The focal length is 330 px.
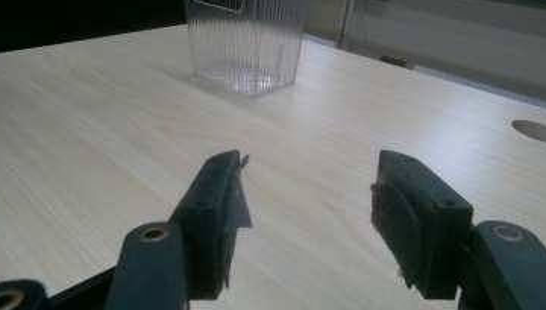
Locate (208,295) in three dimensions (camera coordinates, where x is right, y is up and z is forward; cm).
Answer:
(-1.4, -3.2, 7.5)

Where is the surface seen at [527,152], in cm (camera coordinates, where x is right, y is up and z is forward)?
(23.8, 0.2, 30.2)

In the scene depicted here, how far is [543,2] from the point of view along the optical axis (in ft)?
3.918

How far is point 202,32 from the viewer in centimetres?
35.2

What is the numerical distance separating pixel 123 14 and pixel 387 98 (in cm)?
59.9

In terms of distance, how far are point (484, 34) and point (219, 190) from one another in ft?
5.410

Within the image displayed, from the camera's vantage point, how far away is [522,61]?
1.320 metres

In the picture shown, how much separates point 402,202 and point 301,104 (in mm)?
276

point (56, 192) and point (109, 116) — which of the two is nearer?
point (56, 192)

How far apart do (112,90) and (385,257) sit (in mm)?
302

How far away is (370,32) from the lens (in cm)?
165.7

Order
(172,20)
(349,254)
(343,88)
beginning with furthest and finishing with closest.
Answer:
1. (172,20)
2. (343,88)
3. (349,254)

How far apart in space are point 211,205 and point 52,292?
13.2 cm

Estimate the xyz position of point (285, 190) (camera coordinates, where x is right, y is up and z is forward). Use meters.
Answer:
(0.009, -0.025, 0.231)

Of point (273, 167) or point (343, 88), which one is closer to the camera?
point (273, 167)

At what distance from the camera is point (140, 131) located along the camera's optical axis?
27.9cm

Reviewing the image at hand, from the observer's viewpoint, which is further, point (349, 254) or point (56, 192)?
point (56, 192)

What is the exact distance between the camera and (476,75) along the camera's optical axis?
1450mm

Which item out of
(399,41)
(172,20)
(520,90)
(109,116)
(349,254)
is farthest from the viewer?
(399,41)

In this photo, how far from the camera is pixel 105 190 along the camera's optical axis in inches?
8.55

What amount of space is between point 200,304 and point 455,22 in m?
1.626

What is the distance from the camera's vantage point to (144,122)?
0.292m

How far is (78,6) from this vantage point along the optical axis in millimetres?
633
